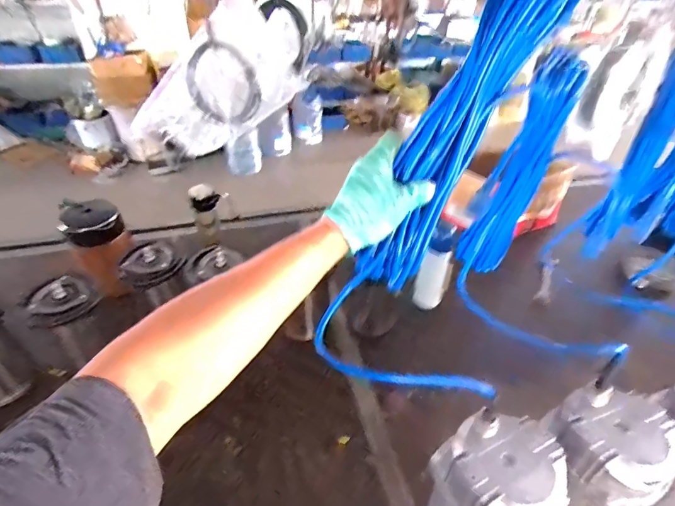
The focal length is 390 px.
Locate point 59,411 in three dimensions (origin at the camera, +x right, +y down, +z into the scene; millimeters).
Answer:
(-181, 103, 253)

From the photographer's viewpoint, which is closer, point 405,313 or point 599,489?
point 599,489

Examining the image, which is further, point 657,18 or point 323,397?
point 323,397

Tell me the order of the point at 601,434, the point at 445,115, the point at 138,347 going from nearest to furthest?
1. the point at 138,347
2. the point at 445,115
3. the point at 601,434

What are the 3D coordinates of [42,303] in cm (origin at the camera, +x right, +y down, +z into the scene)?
(-56.4, 9.7, 74.5)

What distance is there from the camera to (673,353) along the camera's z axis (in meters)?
0.953

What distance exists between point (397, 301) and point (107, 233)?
74.8cm

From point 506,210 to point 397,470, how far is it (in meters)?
0.500

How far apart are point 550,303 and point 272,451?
843 millimetres

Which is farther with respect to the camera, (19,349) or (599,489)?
(19,349)

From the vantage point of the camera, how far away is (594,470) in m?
0.449

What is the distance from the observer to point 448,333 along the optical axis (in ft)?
3.104

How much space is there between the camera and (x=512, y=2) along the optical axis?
0.372m

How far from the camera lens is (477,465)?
1.403 feet

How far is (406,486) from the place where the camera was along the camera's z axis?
2.259ft

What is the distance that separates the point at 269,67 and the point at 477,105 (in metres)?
0.235

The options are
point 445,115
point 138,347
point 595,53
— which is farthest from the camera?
point 595,53

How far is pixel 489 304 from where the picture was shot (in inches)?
54.69

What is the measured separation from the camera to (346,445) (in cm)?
73.9

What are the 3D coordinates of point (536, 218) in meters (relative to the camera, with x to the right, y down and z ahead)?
(0.649, -0.114, 1.272)

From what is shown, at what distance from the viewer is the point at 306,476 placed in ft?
2.283

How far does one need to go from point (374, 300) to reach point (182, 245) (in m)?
0.580

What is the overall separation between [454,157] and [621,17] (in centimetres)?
32.1
